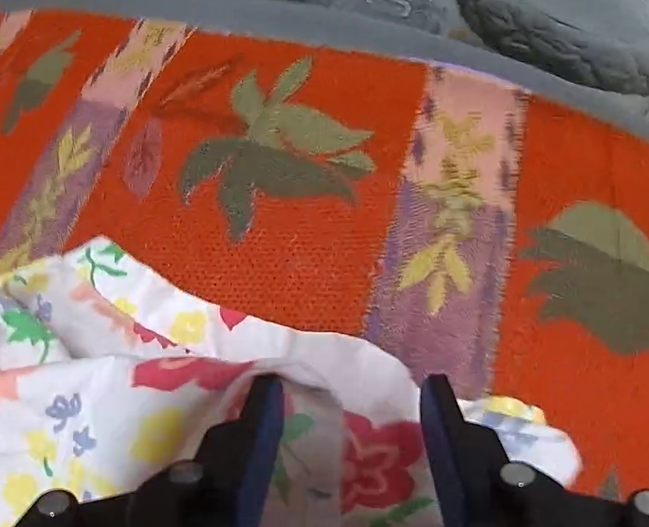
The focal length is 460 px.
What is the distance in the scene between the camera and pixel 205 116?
0.912 ft

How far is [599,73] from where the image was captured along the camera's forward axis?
0.397 metres

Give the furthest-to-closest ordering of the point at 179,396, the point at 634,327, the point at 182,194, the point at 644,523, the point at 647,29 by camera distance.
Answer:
1. the point at 647,29
2. the point at 182,194
3. the point at 634,327
4. the point at 179,396
5. the point at 644,523

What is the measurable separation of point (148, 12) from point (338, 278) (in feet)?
1.039

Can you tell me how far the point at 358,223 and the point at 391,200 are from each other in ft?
0.074

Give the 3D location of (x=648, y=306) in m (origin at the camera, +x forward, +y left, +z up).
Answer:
(0.203, -0.178, -0.023)

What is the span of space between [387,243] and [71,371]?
0.162 meters

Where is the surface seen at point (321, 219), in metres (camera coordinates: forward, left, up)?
(0.241, 0.002, 0.023)

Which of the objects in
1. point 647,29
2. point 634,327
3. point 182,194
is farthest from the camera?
point 647,29

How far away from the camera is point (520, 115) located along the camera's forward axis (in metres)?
0.258

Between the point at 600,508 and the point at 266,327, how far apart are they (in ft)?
0.540

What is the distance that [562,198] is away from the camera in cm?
23.4

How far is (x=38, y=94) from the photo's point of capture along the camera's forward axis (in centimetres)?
31.7

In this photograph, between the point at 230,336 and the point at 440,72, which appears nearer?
the point at 230,336

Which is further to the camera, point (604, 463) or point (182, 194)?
point (182, 194)

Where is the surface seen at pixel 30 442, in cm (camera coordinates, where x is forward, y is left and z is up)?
(15.3, 12.6, -7.4)

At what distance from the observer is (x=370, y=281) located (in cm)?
22.4

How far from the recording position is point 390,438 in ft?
0.556

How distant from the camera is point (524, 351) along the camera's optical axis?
0.203 metres

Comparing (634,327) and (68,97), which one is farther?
(68,97)

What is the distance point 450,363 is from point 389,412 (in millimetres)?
45

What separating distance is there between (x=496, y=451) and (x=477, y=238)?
15.7 centimetres

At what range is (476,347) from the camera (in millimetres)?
206
